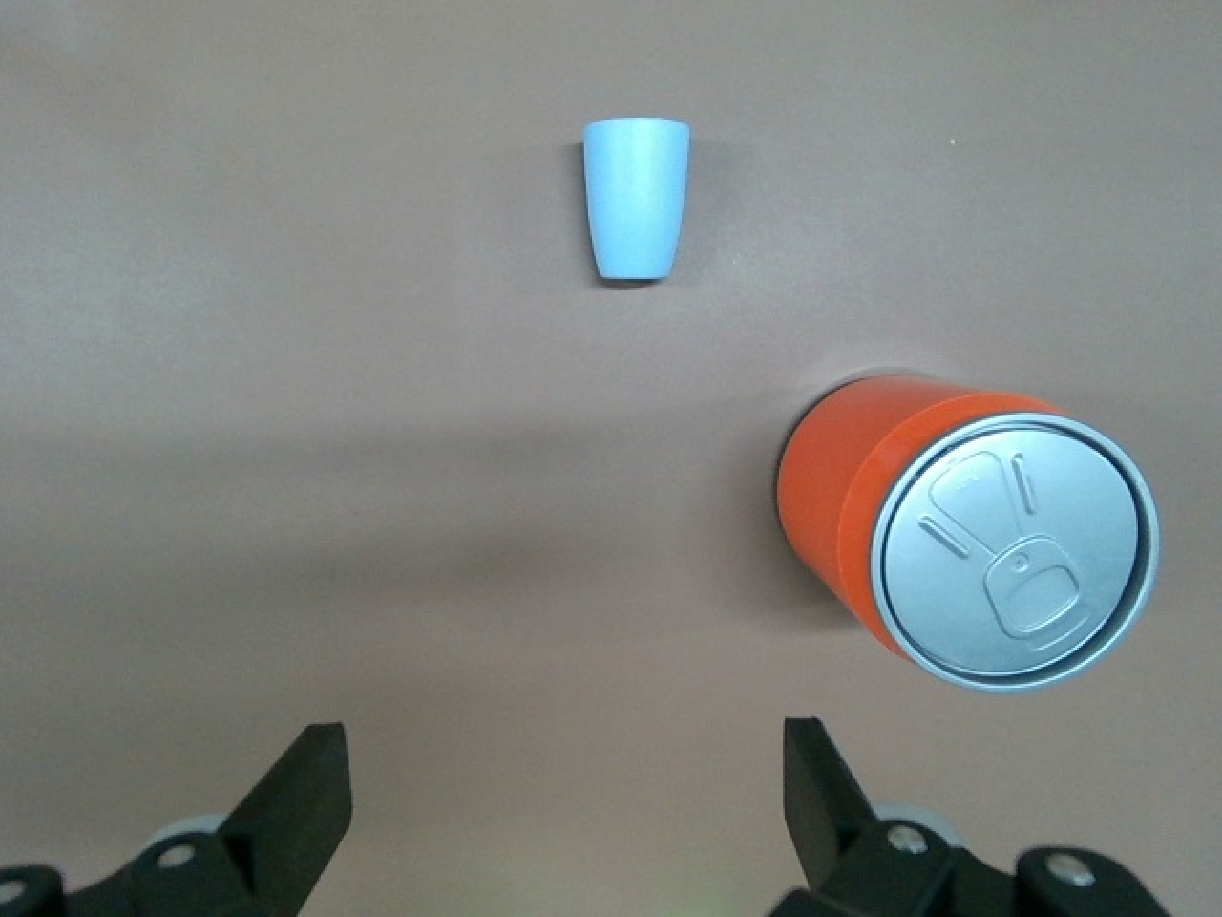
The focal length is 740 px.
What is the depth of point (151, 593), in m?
0.63
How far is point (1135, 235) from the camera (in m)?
0.58
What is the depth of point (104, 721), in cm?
65.3
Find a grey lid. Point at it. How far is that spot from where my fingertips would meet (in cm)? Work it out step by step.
Where the fingertips would meet: pixel (567, 730), depth ~ 16.4 cm
Grey lid: pixel (1016, 535), depth ~ 41.8 cm
Ahead = object depth - fingertip depth = 41.8 - 16.4 = 25.4 cm
Right of the fingertips ~ 23.9 cm
Down from the fingertips ~ -1.7 cm
Distance = sqrt(ahead**2 + right**2 + down**2) = sqrt(25.4**2 + 23.9**2 + (-1.7)**2) = 34.9 cm
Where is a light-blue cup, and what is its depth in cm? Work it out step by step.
Position in the image: (634, 153)
Opposite edges: (636, 119), (636, 279)
Span in pixels = 279 - 119 = 160 px
Real span ~ 10.9 cm
Depth = focal length * real span / span in pixels = 740 * 10.9 / 160 = 50.4 cm
